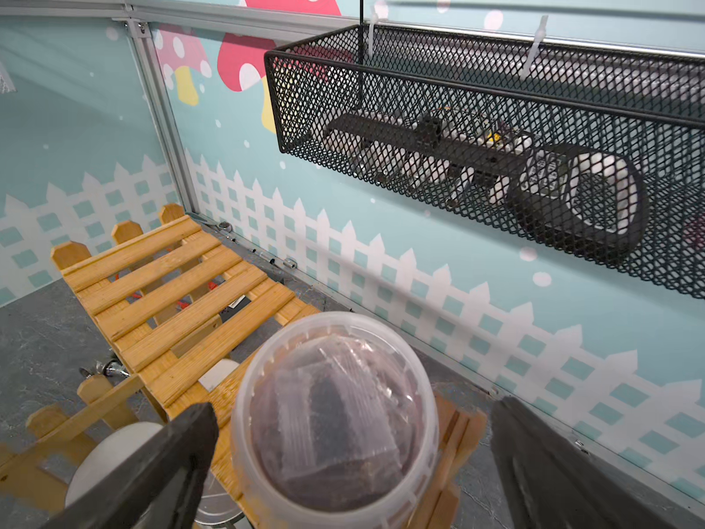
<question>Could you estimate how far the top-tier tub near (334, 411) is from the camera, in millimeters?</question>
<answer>Roughly 102 millimeters</answer>
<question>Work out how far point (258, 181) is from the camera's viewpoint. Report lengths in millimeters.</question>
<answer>Roughly 625 millimeters</answer>
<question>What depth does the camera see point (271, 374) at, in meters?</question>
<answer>Roughly 0.108 meters</answer>
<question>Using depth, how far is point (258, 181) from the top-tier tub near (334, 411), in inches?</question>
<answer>Roughly 23.5 inches</answer>
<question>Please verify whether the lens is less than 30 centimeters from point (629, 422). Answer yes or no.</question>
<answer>No</answer>
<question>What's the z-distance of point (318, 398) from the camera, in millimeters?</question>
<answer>Roughly 104 millimeters</answer>
